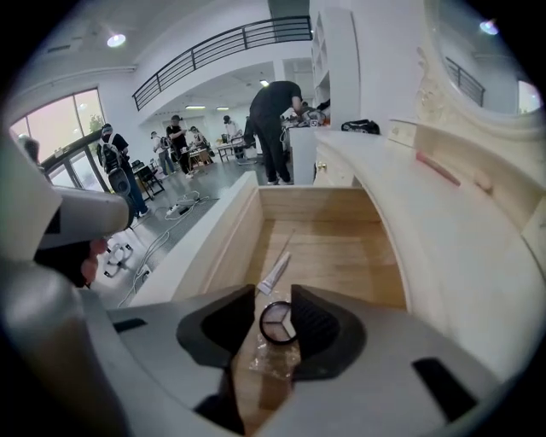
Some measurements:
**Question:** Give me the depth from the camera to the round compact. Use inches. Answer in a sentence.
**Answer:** The estimated depth of the round compact from the camera is 4.7 inches.

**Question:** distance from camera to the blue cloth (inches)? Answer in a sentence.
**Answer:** I can't spot any blue cloth.

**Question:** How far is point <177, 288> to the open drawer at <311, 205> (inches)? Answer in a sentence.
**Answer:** A string stretched from point <177, 288> to the open drawer at <311, 205> would measure 8.7 inches.

